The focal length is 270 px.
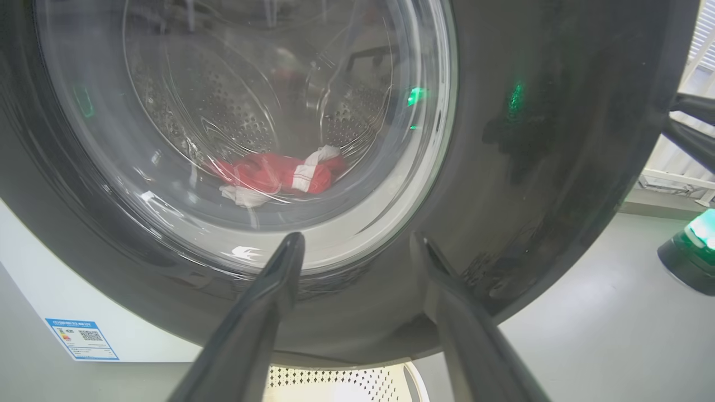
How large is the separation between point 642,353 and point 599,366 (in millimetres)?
163

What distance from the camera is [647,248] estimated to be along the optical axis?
1013 millimetres

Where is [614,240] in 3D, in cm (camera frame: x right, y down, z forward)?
(103.2, 18.1, 103.8)

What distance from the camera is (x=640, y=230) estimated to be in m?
1.124

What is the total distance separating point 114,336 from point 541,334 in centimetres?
85.1

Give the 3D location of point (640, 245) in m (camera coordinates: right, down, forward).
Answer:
(1.137, 0.203, 1.024)

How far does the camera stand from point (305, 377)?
44.6cm

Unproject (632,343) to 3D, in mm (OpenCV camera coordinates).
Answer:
(696, 374, 637)

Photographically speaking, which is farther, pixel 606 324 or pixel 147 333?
pixel 606 324

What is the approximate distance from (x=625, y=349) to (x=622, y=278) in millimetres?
339

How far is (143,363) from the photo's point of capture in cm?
44.6

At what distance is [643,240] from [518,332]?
0.931 m

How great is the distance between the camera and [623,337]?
0.650 metres

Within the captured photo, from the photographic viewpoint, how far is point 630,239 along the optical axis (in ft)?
3.455

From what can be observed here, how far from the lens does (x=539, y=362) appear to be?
563 millimetres

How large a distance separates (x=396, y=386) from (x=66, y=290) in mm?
464

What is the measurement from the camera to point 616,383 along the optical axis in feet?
1.763

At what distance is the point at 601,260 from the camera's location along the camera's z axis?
921mm

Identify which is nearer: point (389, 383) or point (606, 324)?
point (389, 383)

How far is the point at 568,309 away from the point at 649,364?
0.194 meters
